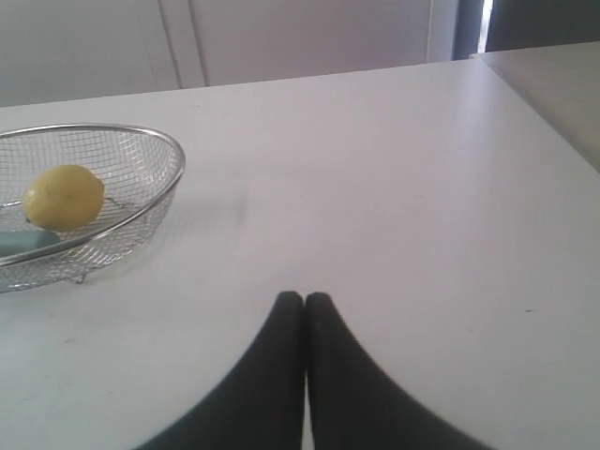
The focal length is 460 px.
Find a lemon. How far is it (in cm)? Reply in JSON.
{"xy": [65, 197], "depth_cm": 41.1}
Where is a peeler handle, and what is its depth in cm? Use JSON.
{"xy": [26, 243], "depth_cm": 40.1}
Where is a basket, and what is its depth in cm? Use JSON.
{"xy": [174, 173], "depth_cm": 39.9}
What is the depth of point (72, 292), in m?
0.361
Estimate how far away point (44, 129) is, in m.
0.488
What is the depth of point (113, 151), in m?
0.483
